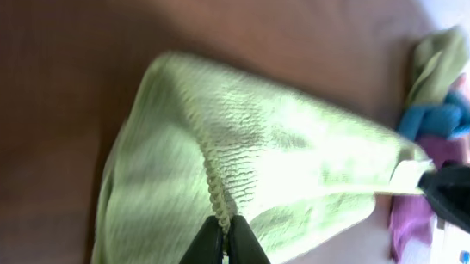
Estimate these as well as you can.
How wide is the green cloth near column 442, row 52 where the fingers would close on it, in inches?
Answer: 3.5 inches
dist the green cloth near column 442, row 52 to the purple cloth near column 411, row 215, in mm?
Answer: 285 millimeters
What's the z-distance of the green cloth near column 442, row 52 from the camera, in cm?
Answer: 47.8 centimeters
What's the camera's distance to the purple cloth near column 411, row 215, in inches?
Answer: 17.9 inches
